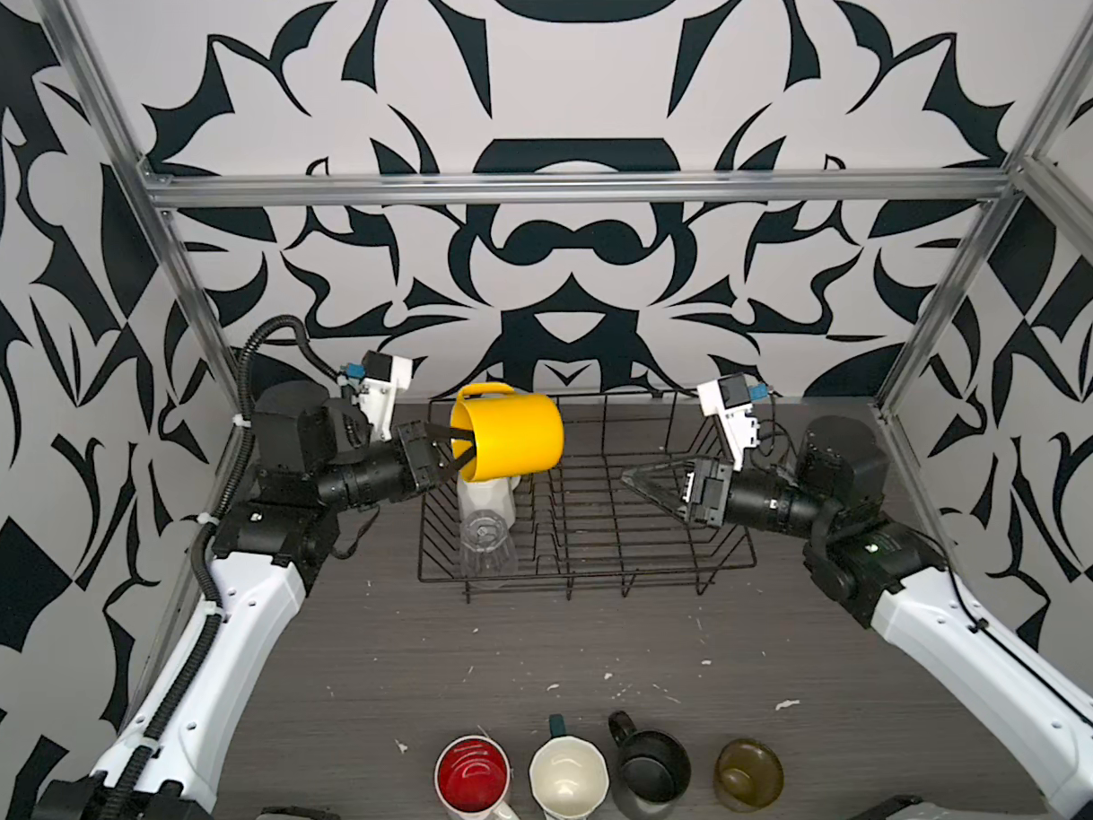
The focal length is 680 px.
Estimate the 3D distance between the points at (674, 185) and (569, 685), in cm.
70.2
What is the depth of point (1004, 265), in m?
1.01
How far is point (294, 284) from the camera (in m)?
1.08
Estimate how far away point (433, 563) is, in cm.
93.5
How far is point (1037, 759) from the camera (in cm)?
45.1
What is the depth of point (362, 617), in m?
0.98
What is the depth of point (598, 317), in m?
1.15
